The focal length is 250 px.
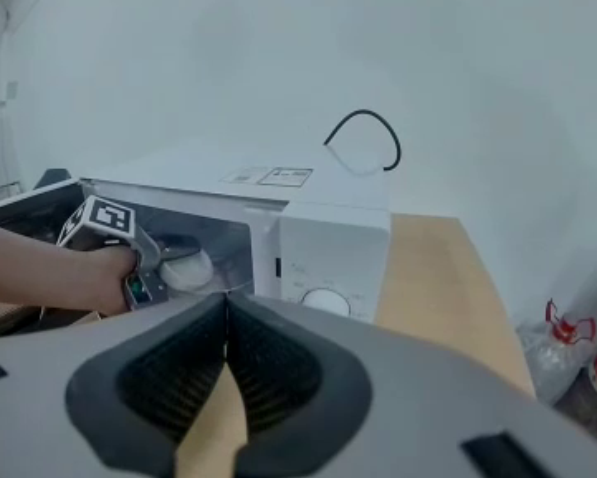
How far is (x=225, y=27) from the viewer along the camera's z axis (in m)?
0.550

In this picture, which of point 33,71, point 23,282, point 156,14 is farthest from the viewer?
point 33,71

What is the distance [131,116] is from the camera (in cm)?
77.7

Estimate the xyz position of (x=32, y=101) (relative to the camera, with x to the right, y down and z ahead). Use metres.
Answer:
(-1.756, -0.812, 0.880)

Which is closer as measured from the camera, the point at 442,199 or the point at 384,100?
the point at 384,100

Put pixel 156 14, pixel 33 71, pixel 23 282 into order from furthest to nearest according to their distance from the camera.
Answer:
1. pixel 33 71
2. pixel 156 14
3. pixel 23 282

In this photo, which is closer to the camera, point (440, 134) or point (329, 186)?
point (329, 186)

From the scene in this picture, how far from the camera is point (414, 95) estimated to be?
22.34 inches

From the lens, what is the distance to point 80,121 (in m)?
0.857

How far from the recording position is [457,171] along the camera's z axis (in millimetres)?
638

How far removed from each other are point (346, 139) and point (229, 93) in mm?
388

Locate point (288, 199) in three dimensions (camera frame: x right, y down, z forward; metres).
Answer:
(-0.008, -0.032, 0.207)

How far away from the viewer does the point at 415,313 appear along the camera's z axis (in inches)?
16.38

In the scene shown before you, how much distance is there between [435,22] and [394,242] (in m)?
0.547

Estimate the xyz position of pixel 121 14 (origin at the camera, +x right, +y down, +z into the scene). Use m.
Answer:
(-0.666, -0.865, 0.548)

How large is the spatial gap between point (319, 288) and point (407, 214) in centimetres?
59.4

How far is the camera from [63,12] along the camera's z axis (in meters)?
0.547

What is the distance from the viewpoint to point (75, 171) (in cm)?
103.6

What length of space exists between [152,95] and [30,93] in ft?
4.250

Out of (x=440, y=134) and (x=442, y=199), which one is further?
(x=442, y=199)

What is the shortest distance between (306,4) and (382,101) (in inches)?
13.30

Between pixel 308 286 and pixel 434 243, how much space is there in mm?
491

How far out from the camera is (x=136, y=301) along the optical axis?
0.236 meters
